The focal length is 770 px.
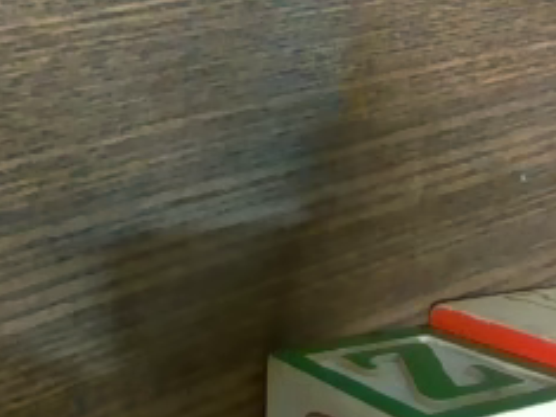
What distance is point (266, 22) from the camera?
102mm

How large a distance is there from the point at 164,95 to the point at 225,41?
0.01 meters

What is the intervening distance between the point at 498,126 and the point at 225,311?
55mm

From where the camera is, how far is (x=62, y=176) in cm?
8.9

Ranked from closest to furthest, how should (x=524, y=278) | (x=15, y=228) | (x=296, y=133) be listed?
(x=15, y=228), (x=296, y=133), (x=524, y=278)

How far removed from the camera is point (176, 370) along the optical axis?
10.0 centimetres

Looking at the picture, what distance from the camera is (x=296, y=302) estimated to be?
0.11 m

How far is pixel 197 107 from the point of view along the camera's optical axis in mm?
98

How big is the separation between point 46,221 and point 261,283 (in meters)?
0.03

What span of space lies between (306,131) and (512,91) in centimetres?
3.9

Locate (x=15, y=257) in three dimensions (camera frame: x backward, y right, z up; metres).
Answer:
(-0.087, -0.031, -0.006)

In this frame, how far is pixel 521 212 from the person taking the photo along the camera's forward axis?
0.436ft

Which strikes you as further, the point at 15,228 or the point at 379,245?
the point at 379,245

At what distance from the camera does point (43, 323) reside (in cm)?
9.0

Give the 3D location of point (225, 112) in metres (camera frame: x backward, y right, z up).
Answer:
(-0.100, -0.007, 0.012)

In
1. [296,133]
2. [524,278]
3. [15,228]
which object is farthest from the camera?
[524,278]

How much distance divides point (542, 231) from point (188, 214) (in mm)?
66

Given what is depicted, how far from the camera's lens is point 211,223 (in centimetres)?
10.1

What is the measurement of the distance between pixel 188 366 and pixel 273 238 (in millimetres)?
21

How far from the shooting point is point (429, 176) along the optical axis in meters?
0.12

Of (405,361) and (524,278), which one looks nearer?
(405,361)

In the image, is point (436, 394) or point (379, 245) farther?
point (379, 245)

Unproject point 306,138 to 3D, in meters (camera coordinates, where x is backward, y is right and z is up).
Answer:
(-0.108, 0.003, 0.010)
